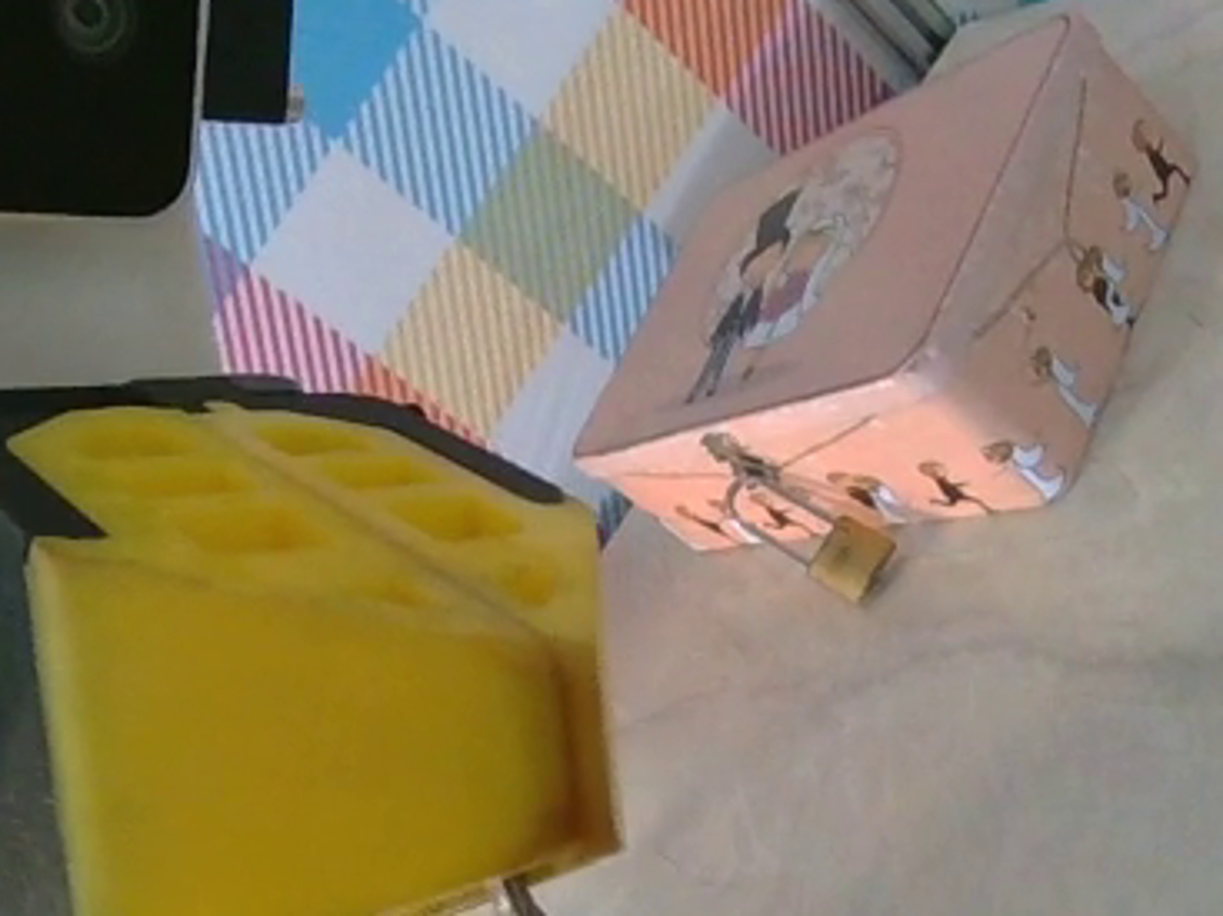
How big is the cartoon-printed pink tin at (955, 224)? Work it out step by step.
True size ≈ 20.0 cm
Opposite edges: (809, 488), (1070, 19)
Size in the image = √((1070 - 809)² + (488 - 19)²) = 537 px
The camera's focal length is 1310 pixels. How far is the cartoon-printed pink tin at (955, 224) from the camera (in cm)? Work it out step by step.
Depth = focal length × true size / size in the image = 1310 × 20.0 / 537 = 48.8 cm
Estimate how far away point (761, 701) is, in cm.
56.5
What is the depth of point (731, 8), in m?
0.81
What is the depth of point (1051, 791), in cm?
41.4
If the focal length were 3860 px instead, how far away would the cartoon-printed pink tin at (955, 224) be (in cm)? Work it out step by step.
Depth = focal length × true size / size in the image = 3860 × 20.0 / 537 = 143.8 cm
